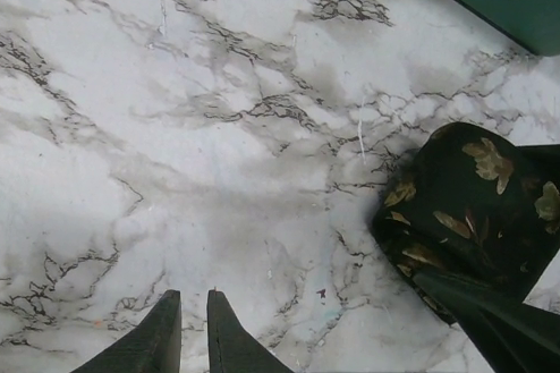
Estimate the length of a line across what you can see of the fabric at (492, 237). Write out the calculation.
True span: about 9.0 cm
Endpoints: (410, 166), (538, 277)
Apparent span = sqrt((538 - 410)^2 + (277 - 166)^2) = 169 px
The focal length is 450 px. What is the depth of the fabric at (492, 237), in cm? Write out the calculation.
Depth = focal length * true span / apparent span = 450 * 9.0 / 169 = 24.0 cm
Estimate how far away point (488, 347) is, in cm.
22.6
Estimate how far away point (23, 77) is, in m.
0.17
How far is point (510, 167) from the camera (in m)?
0.23
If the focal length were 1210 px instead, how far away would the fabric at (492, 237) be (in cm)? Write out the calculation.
Depth = focal length * true span / apparent span = 1210 * 9.0 / 169 = 64.4 cm
